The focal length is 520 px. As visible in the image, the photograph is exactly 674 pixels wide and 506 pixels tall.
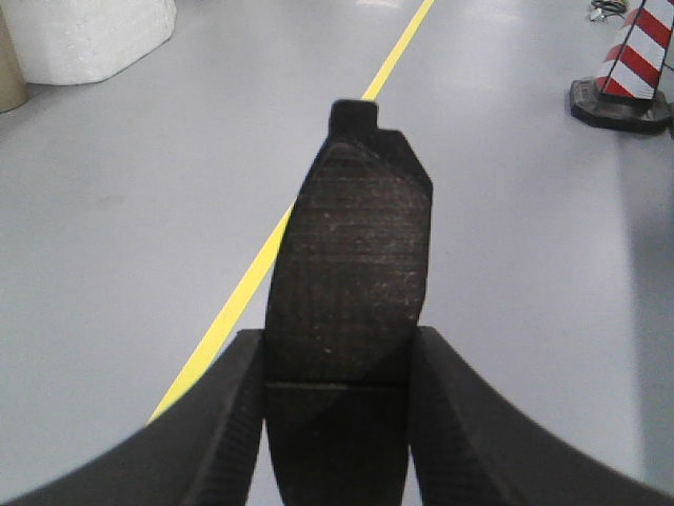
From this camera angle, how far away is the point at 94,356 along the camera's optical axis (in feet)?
4.231

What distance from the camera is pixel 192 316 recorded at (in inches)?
54.52

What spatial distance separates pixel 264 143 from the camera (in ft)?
6.663

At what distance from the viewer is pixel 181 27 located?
2.952 meters

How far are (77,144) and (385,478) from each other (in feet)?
7.142

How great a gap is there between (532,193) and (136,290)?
1320mm

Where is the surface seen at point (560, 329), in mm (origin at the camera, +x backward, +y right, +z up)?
(-1369, 588, -243)

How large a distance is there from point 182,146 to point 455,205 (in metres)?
1.055

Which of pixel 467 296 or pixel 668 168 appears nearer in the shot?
pixel 467 296

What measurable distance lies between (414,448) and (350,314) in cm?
3.3

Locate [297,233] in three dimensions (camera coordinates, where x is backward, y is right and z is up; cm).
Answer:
(-12.2, -0.9, 0.1)

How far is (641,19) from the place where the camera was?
196.0 centimetres

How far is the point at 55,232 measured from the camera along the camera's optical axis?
5.360ft

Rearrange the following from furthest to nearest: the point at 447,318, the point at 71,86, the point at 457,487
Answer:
1. the point at 71,86
2. the point at 447,318
3. the point at 457,487

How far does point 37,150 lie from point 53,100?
419mm

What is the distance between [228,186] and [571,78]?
1726 mm

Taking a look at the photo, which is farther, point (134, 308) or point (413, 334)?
point (134, 308)

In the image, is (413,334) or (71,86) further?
(71,86)

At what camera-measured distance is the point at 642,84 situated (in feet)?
6.816

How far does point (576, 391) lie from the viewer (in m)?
1.232

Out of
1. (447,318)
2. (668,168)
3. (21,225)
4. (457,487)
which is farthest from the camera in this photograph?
(668,168)

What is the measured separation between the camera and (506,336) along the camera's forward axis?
135.0 cm

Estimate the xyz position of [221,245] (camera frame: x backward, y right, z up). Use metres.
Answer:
(-1.595, -0.349, -0.026)
